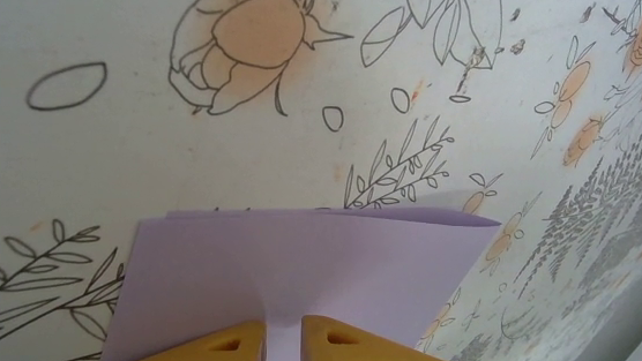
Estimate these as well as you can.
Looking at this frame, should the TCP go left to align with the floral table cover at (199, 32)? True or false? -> True
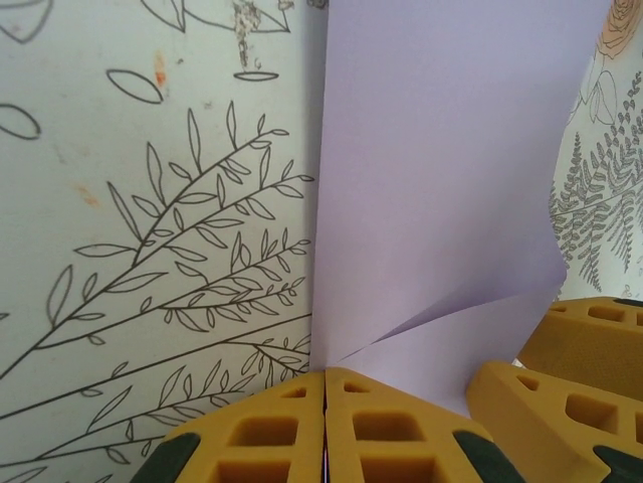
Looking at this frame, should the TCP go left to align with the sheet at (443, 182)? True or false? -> False
